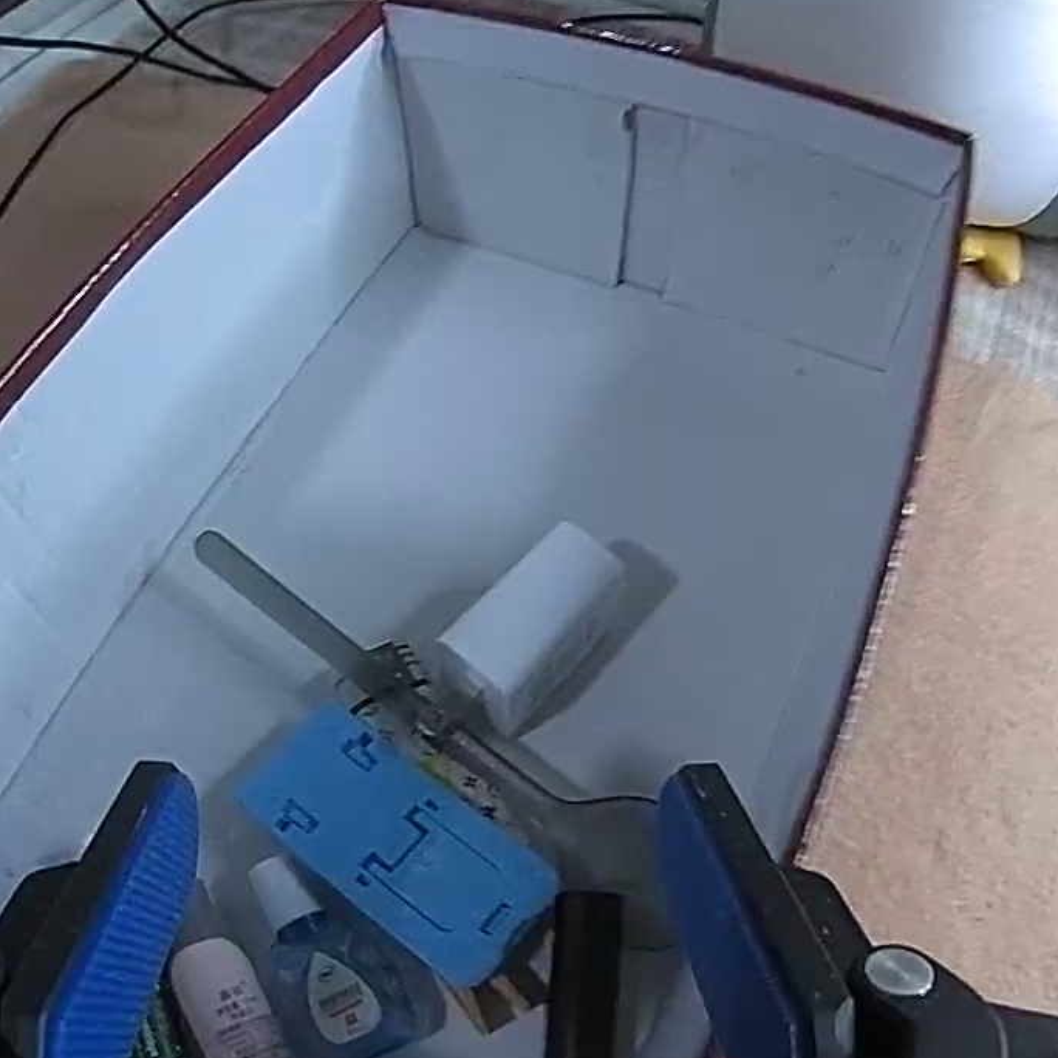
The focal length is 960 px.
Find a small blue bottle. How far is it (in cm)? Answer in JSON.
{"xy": [336, 993], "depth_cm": 20.0}
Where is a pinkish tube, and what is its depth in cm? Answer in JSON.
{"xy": [251, 1055], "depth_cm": 19.3}
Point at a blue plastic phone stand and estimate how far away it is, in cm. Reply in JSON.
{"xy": [398, 862], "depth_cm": 21.6}
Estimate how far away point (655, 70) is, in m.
0.25
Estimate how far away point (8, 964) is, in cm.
7.7
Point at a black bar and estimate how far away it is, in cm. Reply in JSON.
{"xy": [583, 1001], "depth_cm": 19.8}
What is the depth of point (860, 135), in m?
0.23
